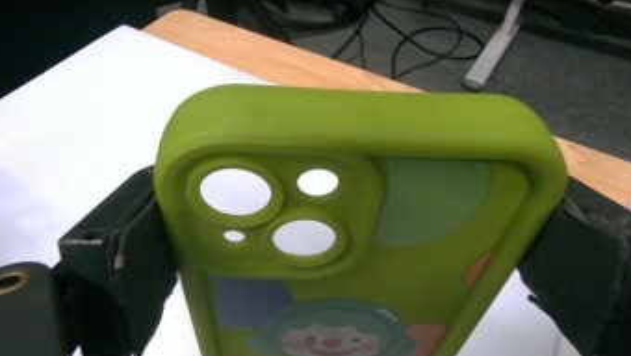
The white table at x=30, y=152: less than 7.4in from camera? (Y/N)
N.

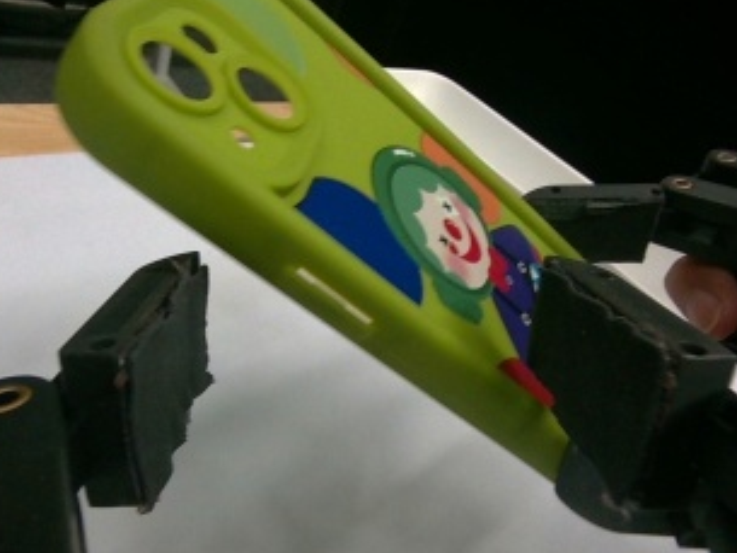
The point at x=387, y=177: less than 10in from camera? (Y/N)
Y.

